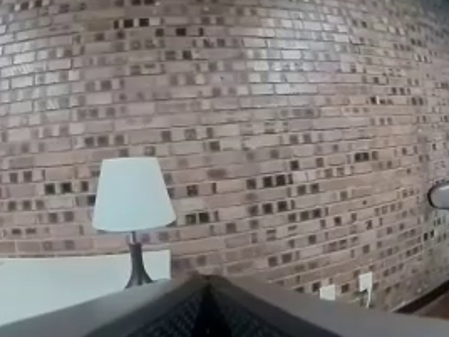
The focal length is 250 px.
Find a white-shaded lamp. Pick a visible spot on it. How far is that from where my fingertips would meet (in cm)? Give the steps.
Where the fingertips would meet: pixel (219, 268), depth ≈ 11.0 cm
White-shaded lamp: pixel (131, 193), depth ≈ 56.5 cm
Forward = object depth - fingertip depth = 56.5 - 11.0 = 45.5 cm
Right of the fingertips ≈ -17.1 cm
Down from the fingertips ≈ 4.2 cm
Distance = √(forward² + right² + down²) = √(45.5² + (-17.1)² + 4.2²) = 48.8 cm
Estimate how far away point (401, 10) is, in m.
1.374
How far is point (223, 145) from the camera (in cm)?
108.1
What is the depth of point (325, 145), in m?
1.160
